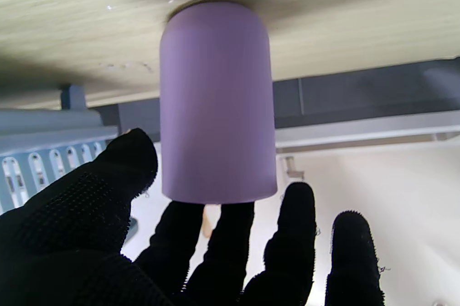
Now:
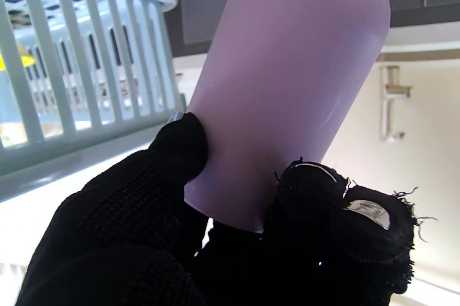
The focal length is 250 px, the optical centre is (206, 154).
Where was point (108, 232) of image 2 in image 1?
on the gripper
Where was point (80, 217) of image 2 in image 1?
on the gripper
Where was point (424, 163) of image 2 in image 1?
[323, 228]
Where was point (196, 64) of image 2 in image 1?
hidden
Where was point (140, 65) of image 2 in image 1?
hidden
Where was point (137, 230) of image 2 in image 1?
on the gripper
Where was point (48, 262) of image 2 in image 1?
on the gripper
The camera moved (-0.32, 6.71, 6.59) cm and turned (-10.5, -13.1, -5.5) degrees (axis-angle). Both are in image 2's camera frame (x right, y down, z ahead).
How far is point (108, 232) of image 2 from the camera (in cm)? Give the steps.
Same point in image 1: it moves with the camera, so can't triangulate
Depth ≈ 6.2 cm
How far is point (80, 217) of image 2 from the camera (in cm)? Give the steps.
Same point in image 1: it moves with the camera, so can't triangulate
Depth ≈ 6.3 cm
